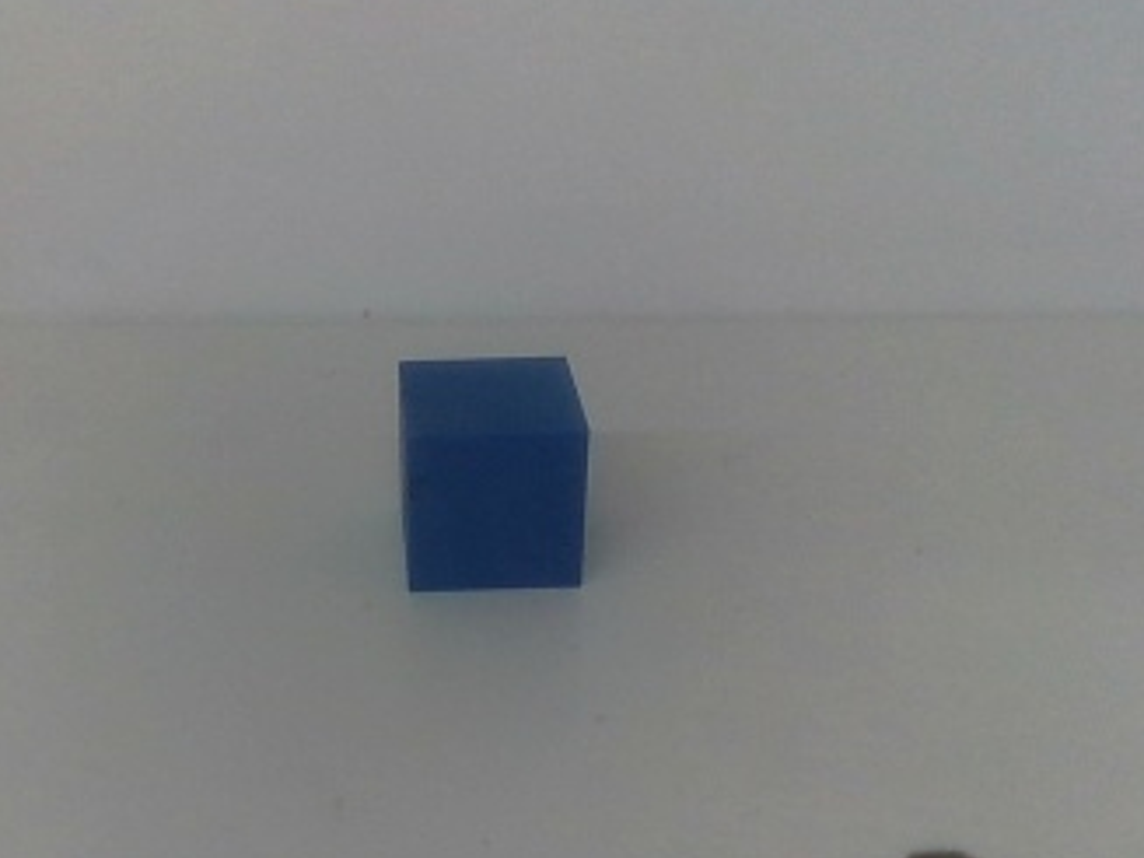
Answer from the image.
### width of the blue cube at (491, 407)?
Close to 5.0 cm.

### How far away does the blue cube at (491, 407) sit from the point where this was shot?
Its depth is about 43.8 cm.

